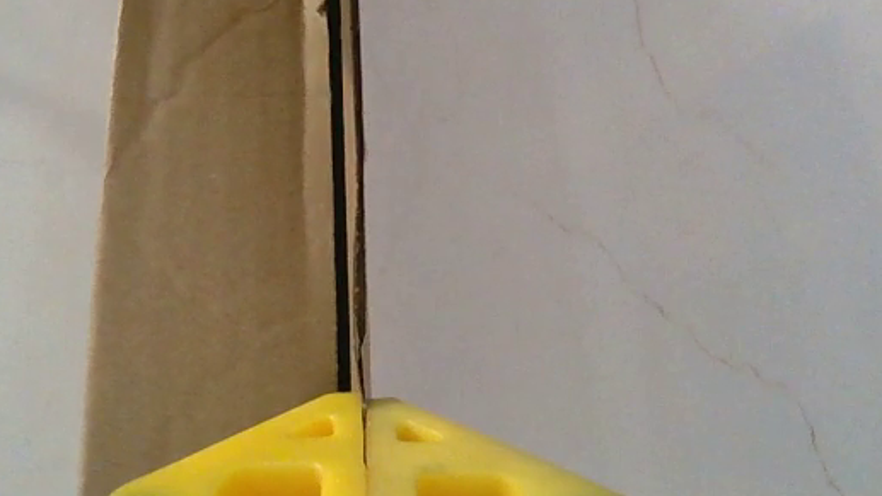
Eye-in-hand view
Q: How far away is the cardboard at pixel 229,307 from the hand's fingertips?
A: 4.8 cm
